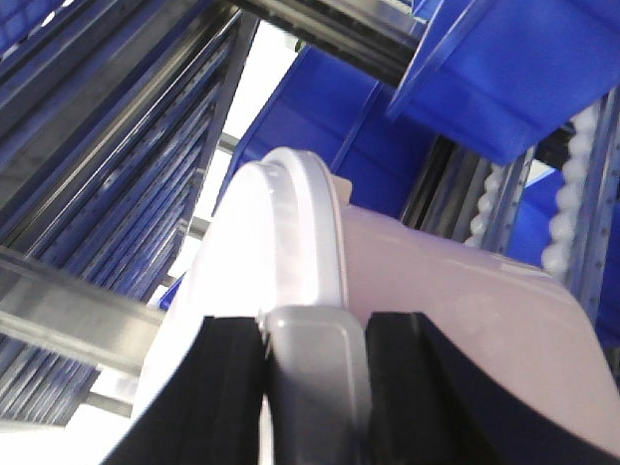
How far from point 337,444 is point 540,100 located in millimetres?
503

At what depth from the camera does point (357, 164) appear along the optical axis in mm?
928

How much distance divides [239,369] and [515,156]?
53.5cm

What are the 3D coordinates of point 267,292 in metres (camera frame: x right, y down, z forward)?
(-0.010, 0.014, 0.116)

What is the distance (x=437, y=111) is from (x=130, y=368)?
41.7 centimetres

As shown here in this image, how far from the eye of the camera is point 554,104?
19.67 inches

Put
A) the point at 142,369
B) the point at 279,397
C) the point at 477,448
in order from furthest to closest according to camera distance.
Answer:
1. the point at 142,369
2. the point at 279,397
3. the point at 477,448

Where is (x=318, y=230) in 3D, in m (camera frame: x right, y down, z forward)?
(0.002, 0.000, 0.118)

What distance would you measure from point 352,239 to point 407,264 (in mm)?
19

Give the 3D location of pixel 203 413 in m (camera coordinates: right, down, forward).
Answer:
(-0.016, 0.028, 0.078)

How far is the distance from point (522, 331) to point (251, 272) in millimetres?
84

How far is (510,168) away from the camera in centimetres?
61.2

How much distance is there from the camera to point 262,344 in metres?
0.100

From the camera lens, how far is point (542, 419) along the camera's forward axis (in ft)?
0.245

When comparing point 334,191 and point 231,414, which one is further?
point 334,191

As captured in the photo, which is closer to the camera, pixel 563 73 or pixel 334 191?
pixel 334 191

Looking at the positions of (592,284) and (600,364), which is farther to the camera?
(592,284)

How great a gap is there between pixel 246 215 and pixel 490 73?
42.6 centimetres

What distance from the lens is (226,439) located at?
73mm

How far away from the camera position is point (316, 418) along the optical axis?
91 mm

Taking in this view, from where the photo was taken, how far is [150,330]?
1.175ft

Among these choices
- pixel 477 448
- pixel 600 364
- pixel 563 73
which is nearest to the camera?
pixel 477 448

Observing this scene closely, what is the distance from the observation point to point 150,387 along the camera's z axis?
0.831 feet
